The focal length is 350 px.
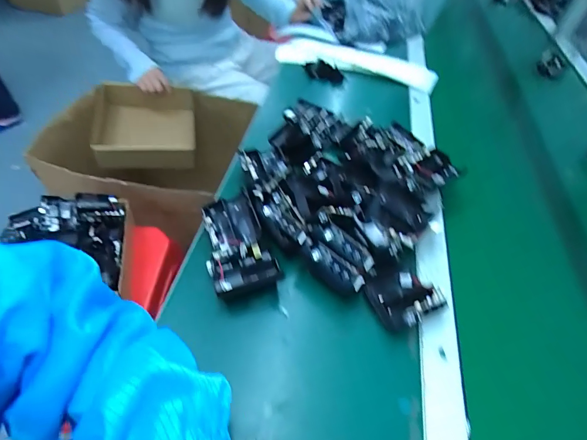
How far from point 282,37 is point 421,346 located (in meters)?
0.88

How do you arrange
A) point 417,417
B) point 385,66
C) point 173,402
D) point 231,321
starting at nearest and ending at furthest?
point 173,402 → point 417,417 → point 231,321 → point 385,66

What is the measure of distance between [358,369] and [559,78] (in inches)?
37.87

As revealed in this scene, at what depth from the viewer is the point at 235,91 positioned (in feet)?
3.51

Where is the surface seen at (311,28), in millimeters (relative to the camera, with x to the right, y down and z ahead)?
(49, -524, 966)

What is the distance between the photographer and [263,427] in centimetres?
33.8

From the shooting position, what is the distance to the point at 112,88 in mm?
954

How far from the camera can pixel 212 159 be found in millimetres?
1262

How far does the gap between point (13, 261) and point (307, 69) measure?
2.292 feet

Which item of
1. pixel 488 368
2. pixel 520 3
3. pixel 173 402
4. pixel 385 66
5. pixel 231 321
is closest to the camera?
pixel 173 402

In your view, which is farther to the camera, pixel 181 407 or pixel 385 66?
pixel 385 66

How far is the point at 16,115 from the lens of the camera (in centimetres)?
185.1

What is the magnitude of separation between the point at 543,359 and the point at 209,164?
1102 millimetres

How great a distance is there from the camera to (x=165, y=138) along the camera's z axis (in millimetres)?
1117

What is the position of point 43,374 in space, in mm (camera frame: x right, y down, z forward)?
(-165, 102, 233)

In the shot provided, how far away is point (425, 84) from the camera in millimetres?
781

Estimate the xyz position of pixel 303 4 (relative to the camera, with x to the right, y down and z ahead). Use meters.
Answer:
(0.027, -0.572, 0.938)

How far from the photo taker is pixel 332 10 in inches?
38.66

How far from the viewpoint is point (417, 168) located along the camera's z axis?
53.0 centimetres

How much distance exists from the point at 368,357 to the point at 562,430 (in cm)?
25.4

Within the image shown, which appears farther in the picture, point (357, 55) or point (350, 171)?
point (357, 55)

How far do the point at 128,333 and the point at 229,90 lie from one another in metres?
0.94

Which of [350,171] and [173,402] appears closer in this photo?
[173,402]
